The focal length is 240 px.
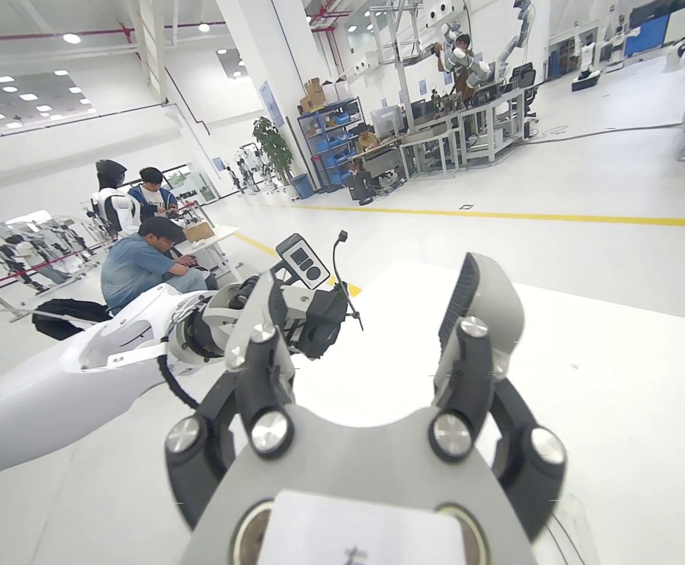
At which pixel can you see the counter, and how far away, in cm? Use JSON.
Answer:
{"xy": [587, 342], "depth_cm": 42.4}

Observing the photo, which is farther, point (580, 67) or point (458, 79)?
point (580, 67)

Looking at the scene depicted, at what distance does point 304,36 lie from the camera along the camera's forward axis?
4385 mm

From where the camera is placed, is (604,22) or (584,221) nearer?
(584,221)

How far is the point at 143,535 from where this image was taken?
3.224ft

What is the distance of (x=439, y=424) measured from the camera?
58 mm

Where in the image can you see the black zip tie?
(342, 278)

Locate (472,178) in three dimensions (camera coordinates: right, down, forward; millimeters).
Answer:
(1550, -1212, 3354)

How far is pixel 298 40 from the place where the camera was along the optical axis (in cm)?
436.4

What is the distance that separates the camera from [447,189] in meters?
3.310

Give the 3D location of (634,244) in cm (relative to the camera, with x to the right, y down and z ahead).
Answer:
(169.9, -12.2, 149.4)

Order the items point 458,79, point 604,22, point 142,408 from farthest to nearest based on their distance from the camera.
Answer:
point 604,22
point 458,79
point 142,408

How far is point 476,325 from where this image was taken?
77 mm

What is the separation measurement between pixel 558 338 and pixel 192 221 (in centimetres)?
327.9

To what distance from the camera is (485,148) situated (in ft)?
11.762

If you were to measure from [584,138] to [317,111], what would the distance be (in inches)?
167.59

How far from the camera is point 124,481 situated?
47.79 inches

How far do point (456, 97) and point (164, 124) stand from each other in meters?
6.598

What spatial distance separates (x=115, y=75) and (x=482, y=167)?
312.43 inches
